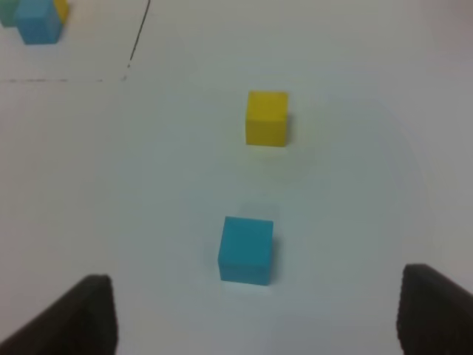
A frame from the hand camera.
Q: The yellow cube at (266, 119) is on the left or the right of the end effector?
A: right
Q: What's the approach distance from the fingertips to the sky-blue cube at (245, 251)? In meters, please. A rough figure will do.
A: roughly 0.20 m
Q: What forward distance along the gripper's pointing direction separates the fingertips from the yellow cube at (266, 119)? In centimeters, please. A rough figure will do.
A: roughly 32 cm
